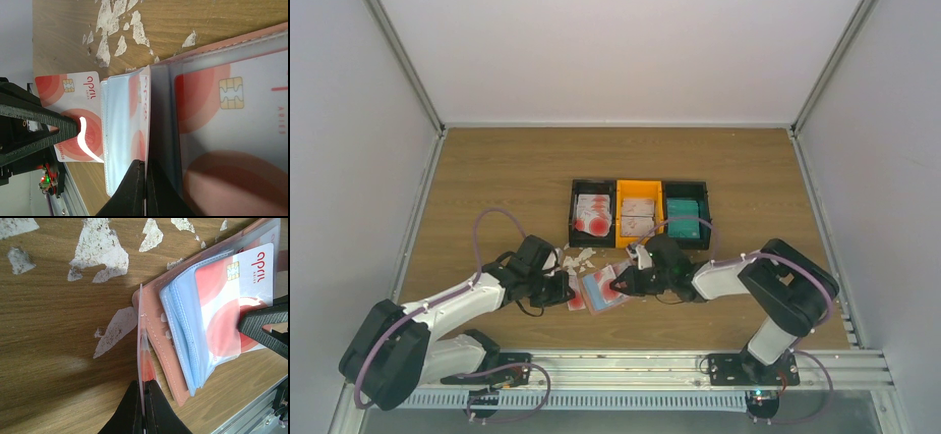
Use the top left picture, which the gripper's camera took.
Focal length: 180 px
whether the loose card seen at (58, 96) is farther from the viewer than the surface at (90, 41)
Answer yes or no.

No

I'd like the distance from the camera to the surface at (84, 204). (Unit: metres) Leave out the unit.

0.229

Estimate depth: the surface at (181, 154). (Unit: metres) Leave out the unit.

0.090

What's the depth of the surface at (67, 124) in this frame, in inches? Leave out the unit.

6.1

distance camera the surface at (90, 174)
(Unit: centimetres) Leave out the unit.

20.7

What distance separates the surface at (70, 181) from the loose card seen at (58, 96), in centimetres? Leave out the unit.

17.9

